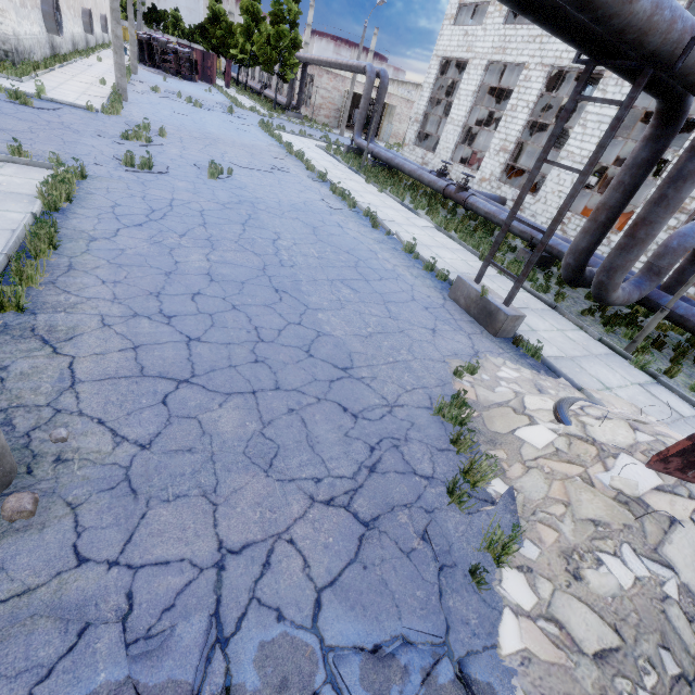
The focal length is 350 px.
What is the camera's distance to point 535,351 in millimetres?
7152

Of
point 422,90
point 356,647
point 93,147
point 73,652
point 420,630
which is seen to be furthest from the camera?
point 422,90

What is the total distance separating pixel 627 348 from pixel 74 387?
36.9 feet

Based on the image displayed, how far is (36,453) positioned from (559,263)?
52.7 feet

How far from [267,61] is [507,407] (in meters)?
41.0

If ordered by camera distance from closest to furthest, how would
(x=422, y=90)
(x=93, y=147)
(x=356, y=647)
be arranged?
1. (x=356, y=647)
2. (x=93, y=147)
3. (x=422, y=90)

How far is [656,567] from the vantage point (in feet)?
10.6

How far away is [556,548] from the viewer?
3498 mm

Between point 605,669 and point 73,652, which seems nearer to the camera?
point 73,652

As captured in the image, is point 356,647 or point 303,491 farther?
point 303,491

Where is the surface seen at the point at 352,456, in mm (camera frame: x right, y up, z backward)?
(57, -1262, -4020)

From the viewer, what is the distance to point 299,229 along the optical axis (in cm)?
969

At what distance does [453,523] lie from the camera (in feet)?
11.9

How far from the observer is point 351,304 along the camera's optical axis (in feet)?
22.9

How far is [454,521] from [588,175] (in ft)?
20.1

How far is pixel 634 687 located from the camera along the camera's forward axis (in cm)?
270

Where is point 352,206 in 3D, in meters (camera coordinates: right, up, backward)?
(0.18, 5.22, -12.90)

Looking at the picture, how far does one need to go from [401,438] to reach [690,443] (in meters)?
2.67

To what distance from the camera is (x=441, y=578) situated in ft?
10.5

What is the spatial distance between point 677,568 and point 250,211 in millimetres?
10600

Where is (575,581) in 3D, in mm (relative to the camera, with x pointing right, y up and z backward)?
(2126, -2187, -3248)

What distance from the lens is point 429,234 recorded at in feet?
43.2

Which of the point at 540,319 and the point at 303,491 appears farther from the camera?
the point at 540,319
